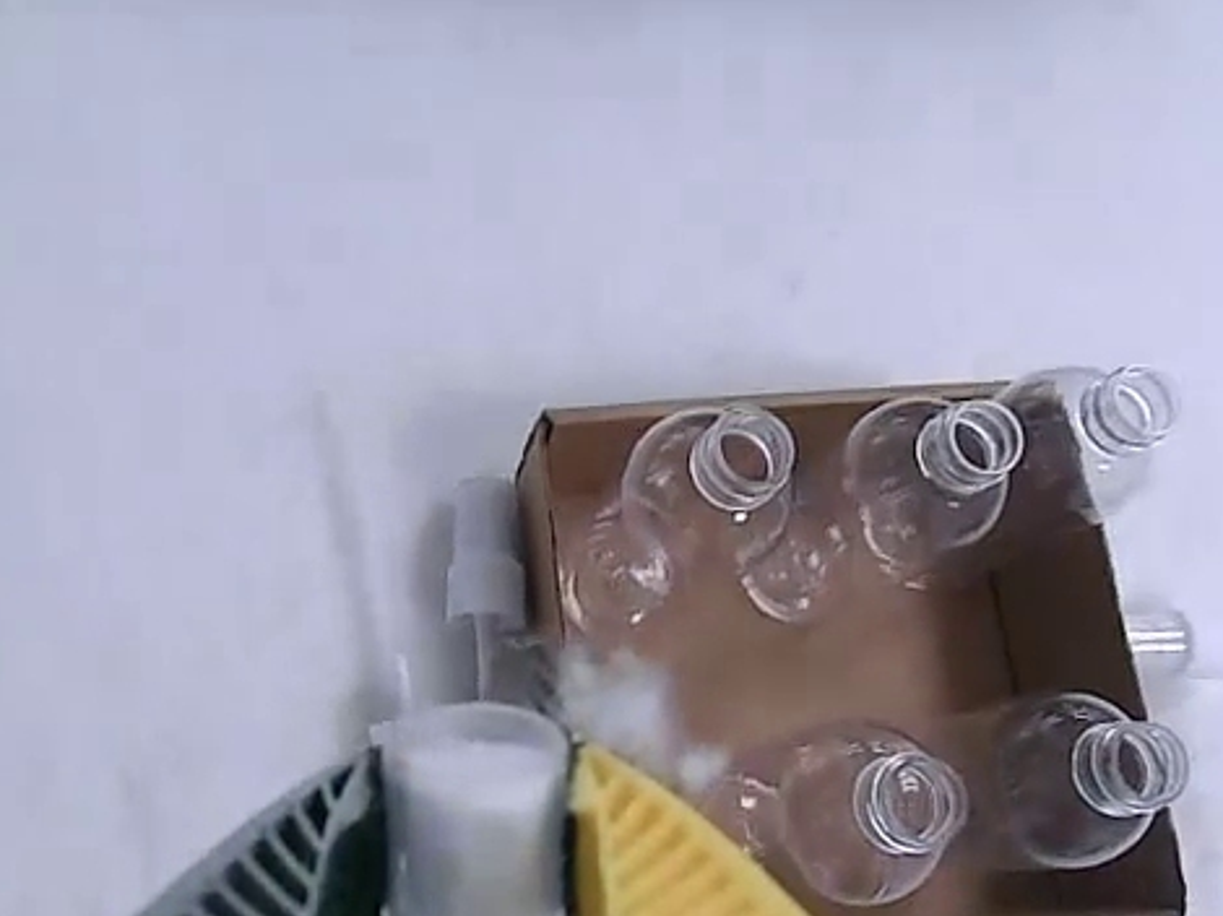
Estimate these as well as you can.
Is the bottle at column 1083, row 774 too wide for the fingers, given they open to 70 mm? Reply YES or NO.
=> NO.
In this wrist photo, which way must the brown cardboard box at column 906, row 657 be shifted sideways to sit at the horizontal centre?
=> Left.
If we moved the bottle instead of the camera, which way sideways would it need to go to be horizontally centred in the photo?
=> Left.
